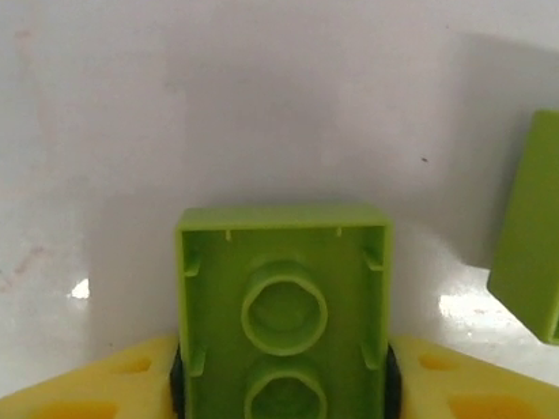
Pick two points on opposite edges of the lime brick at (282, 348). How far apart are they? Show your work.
Real size: about 3.0 cm
Edge pixels: (181, 348), (386, 348)
Apparent size = 386 - 181 = 205 px
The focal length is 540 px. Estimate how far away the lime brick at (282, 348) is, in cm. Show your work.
Depth = focal length * real size / apparent size = 540 * 3.0 / 205 = 7.9 cm
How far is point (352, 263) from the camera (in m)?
0.081
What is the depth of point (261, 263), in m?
0.080
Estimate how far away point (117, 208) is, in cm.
8.9
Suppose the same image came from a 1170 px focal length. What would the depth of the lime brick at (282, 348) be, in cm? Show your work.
Depth = focal length * real size / apparent size = 1170 * 3.0 / 205 = 17.1 cm
